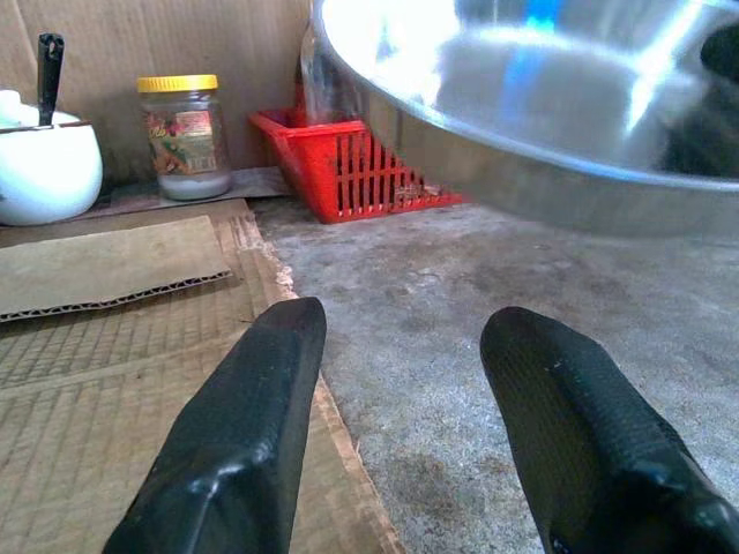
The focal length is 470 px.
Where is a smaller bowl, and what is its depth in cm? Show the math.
Pixel: (50, 164)
Endpoints: (51, 126), (51, 222)
Size in pixels = 222 - 126 = 96 px
Real size ≈ 8.8 cm
Distance from the camera = focal length · real size / size in pixels = 470 · 8.8 / 96 = 43.1 cm
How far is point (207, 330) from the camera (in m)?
0.236
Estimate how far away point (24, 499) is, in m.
0.148
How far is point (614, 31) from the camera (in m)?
0.185
